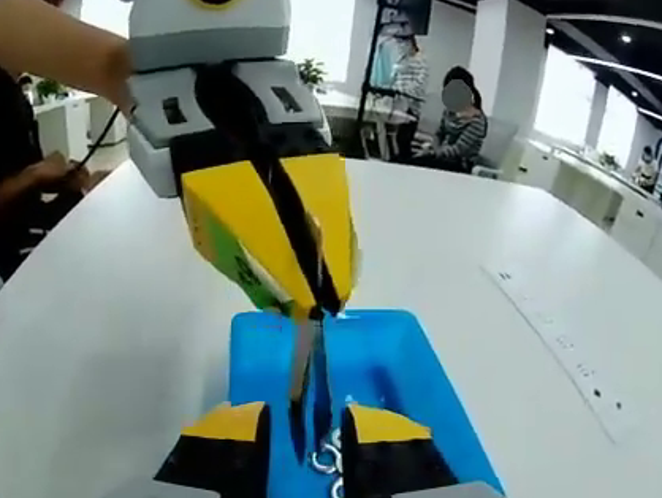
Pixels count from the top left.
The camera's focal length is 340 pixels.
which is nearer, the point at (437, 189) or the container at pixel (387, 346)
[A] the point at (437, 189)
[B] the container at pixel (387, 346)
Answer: [B] the container at pixel (387, 346)
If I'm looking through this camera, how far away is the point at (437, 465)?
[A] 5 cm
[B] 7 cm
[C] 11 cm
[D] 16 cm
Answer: [B] 7 cm
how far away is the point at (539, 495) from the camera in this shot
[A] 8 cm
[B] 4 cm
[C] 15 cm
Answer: [C] 15 cm
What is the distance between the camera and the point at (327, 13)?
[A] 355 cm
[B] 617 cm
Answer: [A] 355 cm
